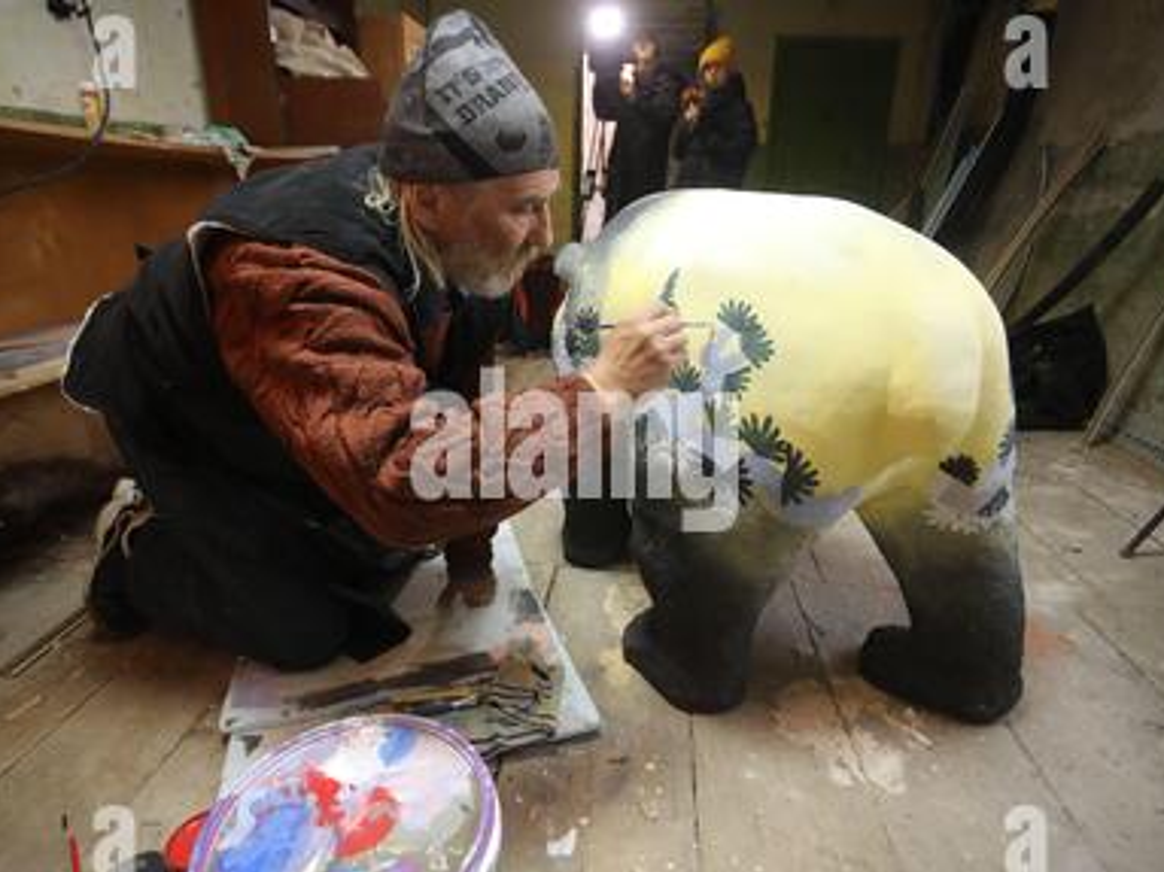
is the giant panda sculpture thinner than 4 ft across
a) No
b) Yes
b
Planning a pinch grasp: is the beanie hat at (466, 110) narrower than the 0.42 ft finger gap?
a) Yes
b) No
b
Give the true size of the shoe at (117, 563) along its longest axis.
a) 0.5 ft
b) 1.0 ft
b
